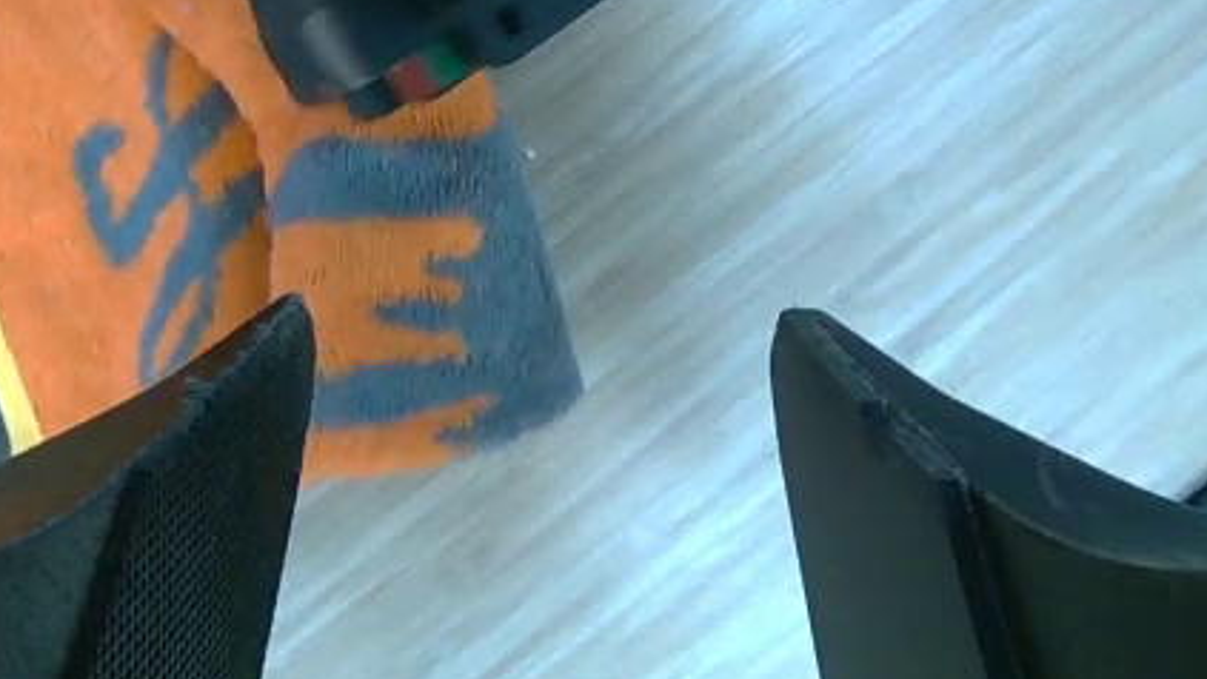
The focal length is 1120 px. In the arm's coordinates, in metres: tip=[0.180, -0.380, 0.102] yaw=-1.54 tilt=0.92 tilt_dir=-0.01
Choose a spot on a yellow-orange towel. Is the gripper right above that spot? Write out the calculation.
Yellow-orange towel: pixel (27, 124)
Where the gripper would land: (541, 315)
Gap right in the picture ≈ -0.101 m
Gap up in the picture ≈ 0.037 m
Picture right, in the arm's axes = (cos(yaw), sin(yaw)) = (cos(-1.54), sin(-1.54)) = (0.031, -1.000)
Picture up, in the arm's axes = (-sin(yaw), cos(yaw)) = (1.000, 0.031)
Move = gap right · picture right + gap up · picture up = -0.101 · (0.031, -1.000) + 0.037 · (1.000, 0.031) = (0.034, 0.102) m
Target = tip + move = (0.180, -0.380) + (0.034, 0.102) = (0.214, -0.278) m
Length of the move = √(0.034² + 0.102²) = 0.108 m
Lined up (within 0.02 m)? 0.108 ≥ 0.02, so no
